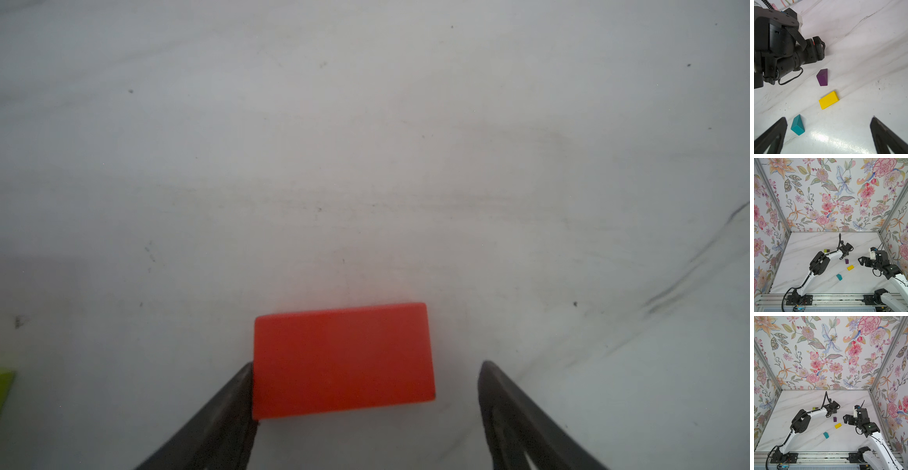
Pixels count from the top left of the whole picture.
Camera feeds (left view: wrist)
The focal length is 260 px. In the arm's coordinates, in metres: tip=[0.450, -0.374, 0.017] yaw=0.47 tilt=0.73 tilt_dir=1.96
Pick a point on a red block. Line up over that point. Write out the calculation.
Red block: pixel (343, 359)
Going straight down, the gripper lands at: (369, 381)
Gap right in the image ≈ -0.009 m
Gap up in the image ≈ 0.008 m
Image right, in the arm's axes = (cos(yaw), sin(yaw)) = (cos(0.47), sin(0.47)) = (0.892, 0.453)
Image up, in the arm's axes = (-sin(yaw), cos(yaw)) = (-0.453, 0.892)
Move = gap right × image right + gap up × image up = -0.009 × (0.892, 0.453) + 0.008 × (-0.453, 0.892) = (-0.012, 0.003) m
Goal = tip + move = (0.450, -0.374) + (-0.012, 0.003) = (0.438, -0.371) m
Distance to move = √((-0.012)² + 0.003²) = 0.012 m
Lined up before moving (within 0.02 m)? 0.012 < 0.02, so yes
